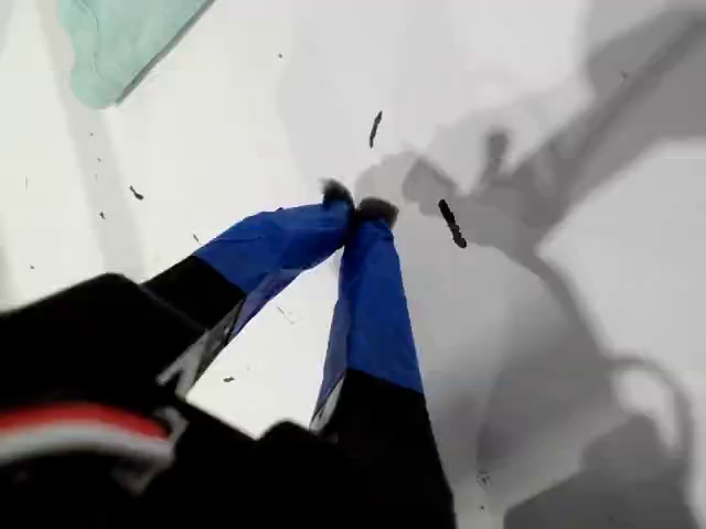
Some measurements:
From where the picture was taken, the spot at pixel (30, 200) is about 0.312 meters away.
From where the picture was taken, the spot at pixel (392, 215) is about 0.169 meters away.
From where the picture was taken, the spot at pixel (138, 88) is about 0.231 meters away.
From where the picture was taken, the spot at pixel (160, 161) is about 0.232 meters away.
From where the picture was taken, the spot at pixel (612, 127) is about 0.129 meters away.
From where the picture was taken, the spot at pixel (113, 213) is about 0.261 meters away.
